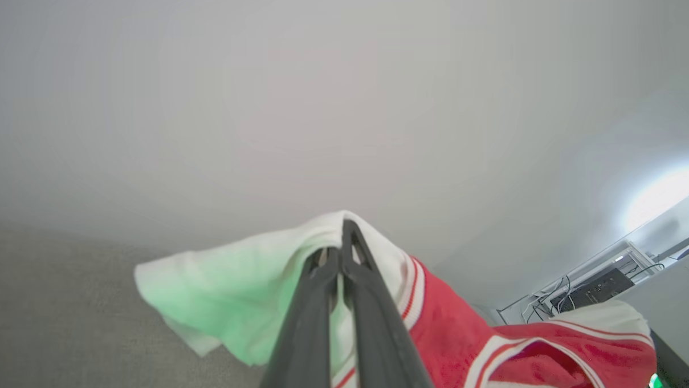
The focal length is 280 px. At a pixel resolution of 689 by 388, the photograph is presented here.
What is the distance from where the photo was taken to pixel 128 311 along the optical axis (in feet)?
0.761

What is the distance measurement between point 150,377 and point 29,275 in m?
0.126

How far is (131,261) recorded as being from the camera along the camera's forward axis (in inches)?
10.34

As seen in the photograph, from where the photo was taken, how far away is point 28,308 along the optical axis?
0.633 feet

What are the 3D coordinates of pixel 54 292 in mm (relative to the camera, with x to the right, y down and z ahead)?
(-229, 78, 210)

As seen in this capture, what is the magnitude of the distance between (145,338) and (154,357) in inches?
0.70

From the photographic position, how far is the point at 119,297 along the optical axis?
0.771 ft

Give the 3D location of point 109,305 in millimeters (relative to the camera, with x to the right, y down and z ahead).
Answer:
(-196, 93, 227)

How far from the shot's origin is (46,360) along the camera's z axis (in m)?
0.181

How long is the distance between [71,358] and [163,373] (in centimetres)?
6.3

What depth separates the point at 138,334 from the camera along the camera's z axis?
0.225m

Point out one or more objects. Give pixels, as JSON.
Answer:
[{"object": "garment", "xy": [455, 331]}]

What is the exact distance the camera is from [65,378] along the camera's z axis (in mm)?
181

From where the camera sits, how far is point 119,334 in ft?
0.713
